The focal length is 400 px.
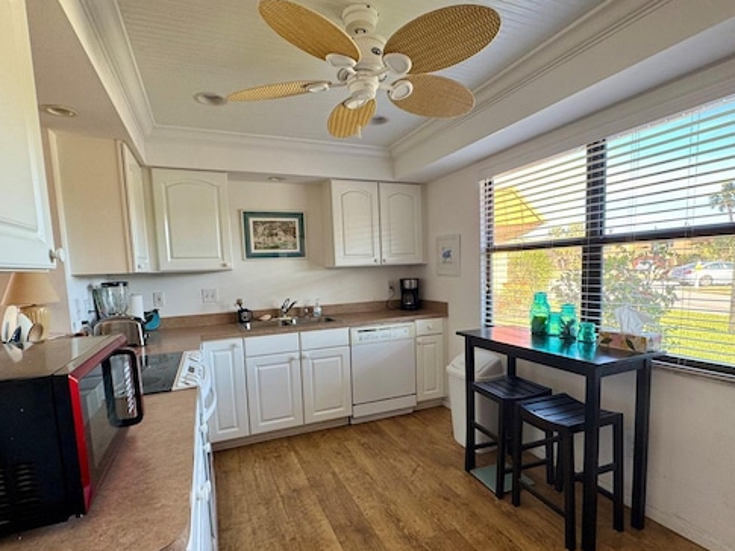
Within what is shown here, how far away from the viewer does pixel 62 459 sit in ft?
2.31

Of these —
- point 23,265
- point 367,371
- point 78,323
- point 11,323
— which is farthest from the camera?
point 367,371

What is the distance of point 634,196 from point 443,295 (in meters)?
1.78

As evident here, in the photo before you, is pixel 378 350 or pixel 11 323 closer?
pixel 11 323

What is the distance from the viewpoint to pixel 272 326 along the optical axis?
3.19m

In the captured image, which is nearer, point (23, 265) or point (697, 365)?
point (23, 265)

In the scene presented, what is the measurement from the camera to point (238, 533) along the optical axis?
6.23ft

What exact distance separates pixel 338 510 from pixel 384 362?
136 centimetres

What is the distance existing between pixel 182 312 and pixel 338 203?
1.55m

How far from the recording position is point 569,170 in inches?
94.0

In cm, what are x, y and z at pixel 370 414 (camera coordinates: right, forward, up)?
(3, 324, -116)

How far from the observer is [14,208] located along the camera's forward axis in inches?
37.7

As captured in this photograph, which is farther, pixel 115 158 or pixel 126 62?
pixel 115 158

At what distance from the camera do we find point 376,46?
1588 mm

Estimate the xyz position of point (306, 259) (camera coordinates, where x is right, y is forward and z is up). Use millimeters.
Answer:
(-545, 3672, 125)

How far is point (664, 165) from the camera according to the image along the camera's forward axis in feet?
6.25

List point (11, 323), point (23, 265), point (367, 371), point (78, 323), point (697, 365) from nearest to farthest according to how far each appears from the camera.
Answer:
point (23, 265), point (11, 323), point (697, 365), point (78, 323), point (367, 371)

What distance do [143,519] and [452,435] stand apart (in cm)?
255

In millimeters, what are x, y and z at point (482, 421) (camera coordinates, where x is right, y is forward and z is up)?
(768, 2573, -981)

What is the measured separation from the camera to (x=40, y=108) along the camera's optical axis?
1.96 meters

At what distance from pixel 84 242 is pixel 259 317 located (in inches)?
55.6

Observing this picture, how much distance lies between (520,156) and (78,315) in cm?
285

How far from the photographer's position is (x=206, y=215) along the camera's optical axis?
3.07m
